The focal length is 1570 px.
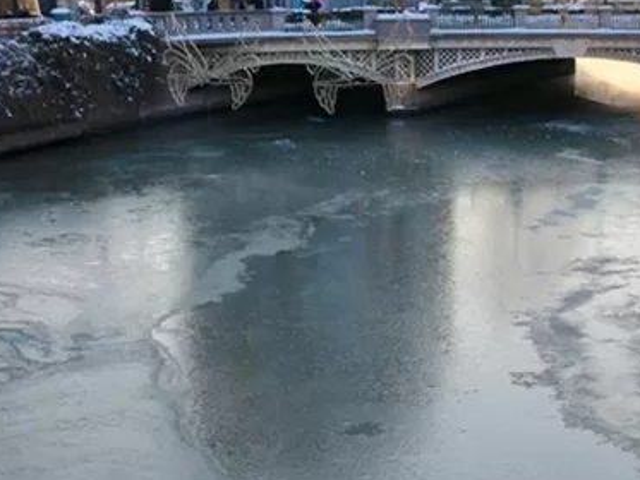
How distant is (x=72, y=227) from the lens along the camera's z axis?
26173 millimetres

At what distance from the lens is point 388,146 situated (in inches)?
1516

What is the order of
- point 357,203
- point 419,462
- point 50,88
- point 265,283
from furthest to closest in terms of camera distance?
1. point 50,88
2. point 357,203
3. point 265,283
4. point 419,462

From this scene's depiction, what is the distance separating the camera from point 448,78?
159ft

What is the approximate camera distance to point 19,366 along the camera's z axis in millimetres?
16966

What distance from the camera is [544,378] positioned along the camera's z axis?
54.2 ft

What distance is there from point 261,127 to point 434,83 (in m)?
7.81

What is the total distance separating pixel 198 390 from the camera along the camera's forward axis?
16105mm

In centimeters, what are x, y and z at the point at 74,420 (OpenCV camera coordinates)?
(-234, 172, 1502)

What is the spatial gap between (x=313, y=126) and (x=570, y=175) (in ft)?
38.3

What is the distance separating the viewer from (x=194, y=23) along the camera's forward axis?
42960 millimetres

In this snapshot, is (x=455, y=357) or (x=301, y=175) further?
(x=301, y=175)

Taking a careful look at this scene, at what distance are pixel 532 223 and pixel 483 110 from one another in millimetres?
21695

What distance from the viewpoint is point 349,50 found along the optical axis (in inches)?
1786

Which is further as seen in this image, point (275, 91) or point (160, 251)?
point (275, 91)

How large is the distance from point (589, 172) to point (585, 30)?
1322cm

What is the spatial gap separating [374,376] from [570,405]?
2.23 m

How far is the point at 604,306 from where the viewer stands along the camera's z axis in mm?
20083

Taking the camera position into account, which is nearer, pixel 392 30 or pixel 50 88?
pixel 50 88

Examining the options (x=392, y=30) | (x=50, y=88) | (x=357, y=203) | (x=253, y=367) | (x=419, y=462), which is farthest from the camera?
(x=392, y=30)

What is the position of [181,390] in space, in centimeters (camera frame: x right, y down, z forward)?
(-142, 153, 1608)

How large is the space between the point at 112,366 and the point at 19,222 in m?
10.1

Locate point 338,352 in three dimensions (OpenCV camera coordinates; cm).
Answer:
(21, 127, 1775)
